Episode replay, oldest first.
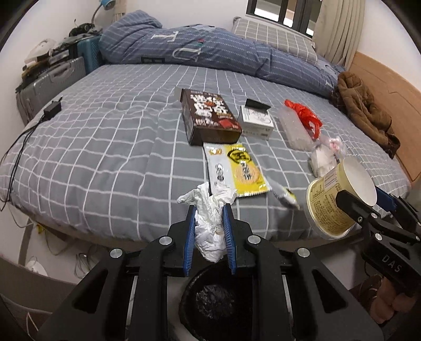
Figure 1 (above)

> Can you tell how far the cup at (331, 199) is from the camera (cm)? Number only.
12.9
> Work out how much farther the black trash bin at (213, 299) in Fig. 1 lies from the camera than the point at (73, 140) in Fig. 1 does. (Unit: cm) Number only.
24.7
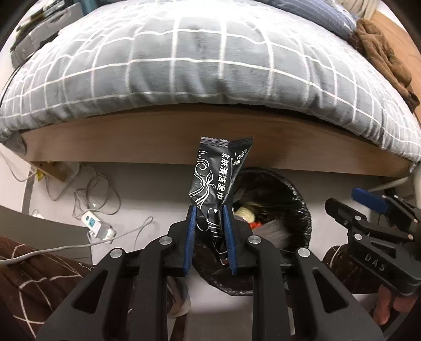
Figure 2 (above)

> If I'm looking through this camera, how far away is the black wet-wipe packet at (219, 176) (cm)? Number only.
14.0
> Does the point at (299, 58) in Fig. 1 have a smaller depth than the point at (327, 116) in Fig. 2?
no
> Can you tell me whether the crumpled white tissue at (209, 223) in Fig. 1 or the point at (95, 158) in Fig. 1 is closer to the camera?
crumpled white tissue at (209, 223) in Fig. 1
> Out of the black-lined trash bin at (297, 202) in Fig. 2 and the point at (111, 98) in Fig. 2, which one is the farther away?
black-lined trash bin at (297, 202) in Fig. 2
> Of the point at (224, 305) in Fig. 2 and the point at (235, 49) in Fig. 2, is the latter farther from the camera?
no
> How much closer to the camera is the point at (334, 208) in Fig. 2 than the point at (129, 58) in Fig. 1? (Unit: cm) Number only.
59.3
